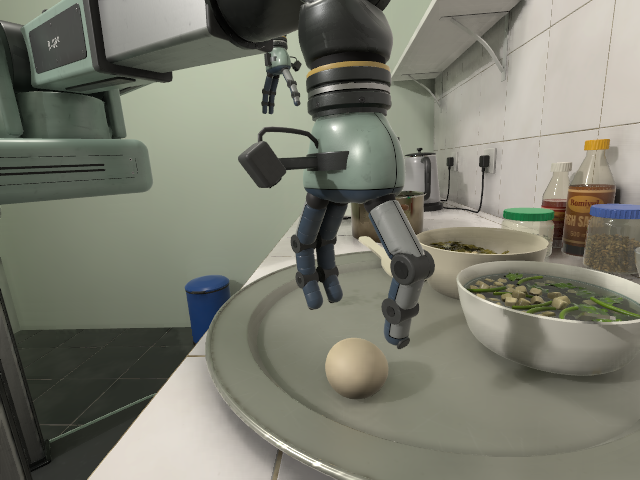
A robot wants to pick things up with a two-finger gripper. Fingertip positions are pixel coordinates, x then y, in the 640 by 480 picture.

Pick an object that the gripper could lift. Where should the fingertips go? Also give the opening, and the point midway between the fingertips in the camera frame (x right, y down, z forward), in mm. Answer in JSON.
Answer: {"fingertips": [[313, 386], [401, 369]], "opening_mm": 78, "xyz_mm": [33, 116, 280]}

